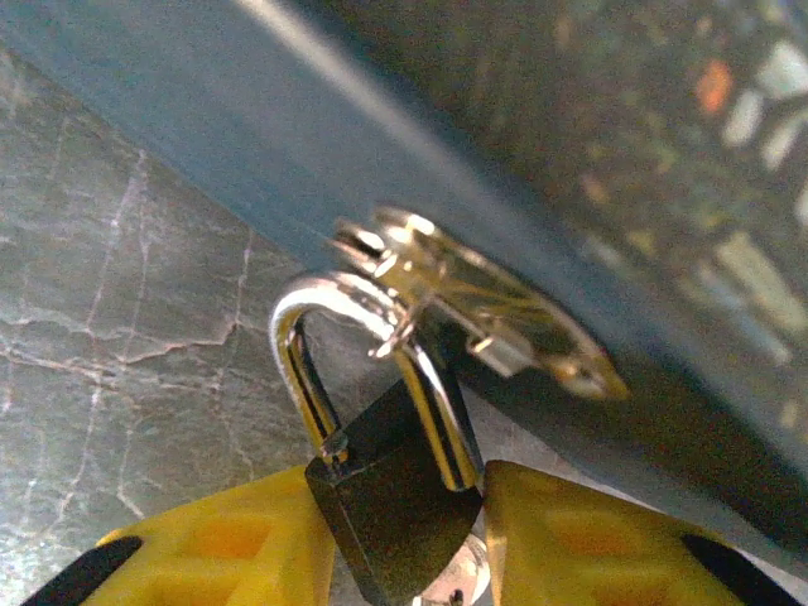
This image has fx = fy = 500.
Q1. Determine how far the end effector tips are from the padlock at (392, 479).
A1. About 20 millimeters from the padlock at (392, 479).

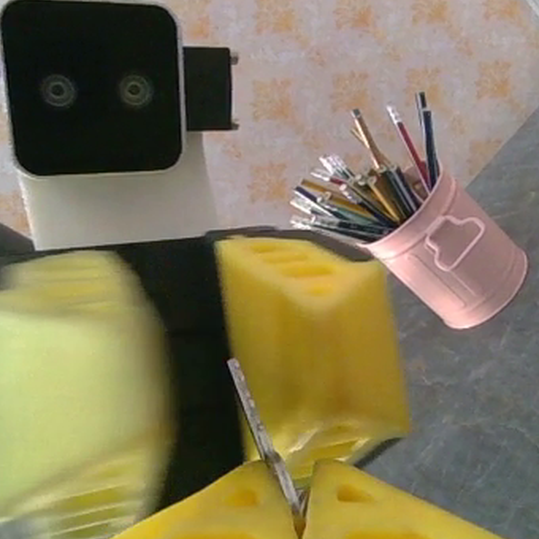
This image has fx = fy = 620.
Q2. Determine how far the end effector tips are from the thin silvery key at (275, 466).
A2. About 9 millimeters from the thin silvery key at (275, 466).

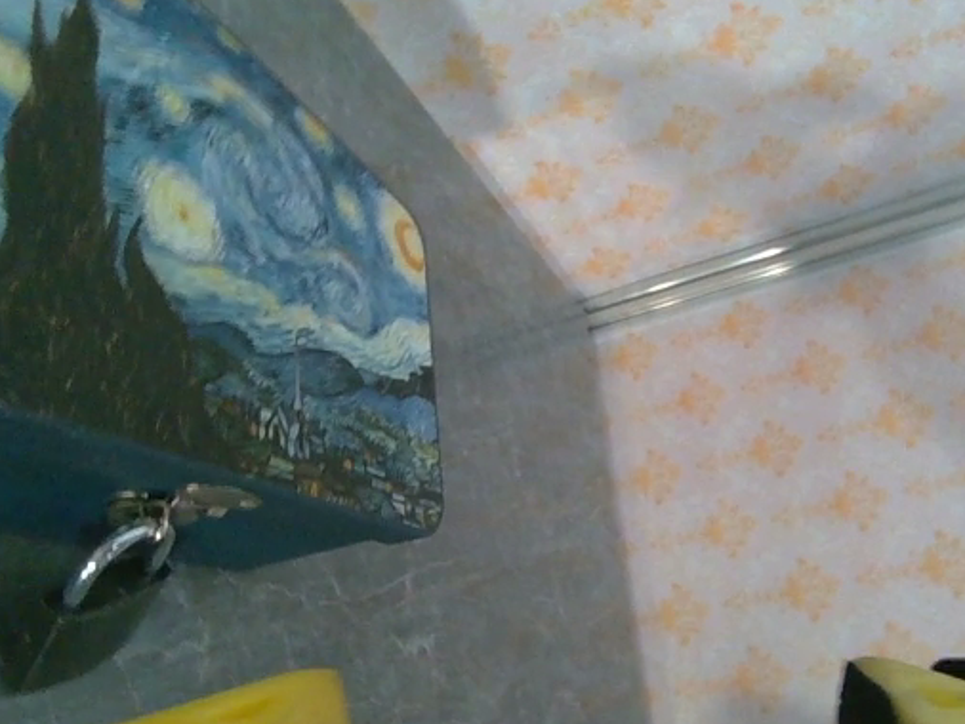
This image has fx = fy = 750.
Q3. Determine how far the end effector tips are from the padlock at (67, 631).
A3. About 150 millimeters from the padlock at (67, 631).

